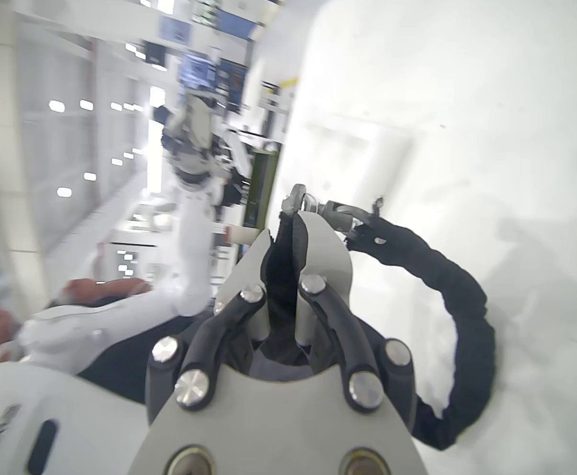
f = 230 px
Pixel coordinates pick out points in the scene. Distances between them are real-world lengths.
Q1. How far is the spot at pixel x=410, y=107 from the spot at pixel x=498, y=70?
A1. 3.7 inches

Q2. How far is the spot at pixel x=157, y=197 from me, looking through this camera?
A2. 223.5 inches

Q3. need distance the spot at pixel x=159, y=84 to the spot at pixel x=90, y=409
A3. 272.5 inches

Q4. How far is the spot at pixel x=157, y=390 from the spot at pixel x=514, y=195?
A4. 9.8 inches

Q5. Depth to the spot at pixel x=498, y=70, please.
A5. 7.1 inches

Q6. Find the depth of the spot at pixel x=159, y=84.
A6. 205.8 inches

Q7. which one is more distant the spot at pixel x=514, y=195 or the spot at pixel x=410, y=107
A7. the spot at pixel x=410, y=107

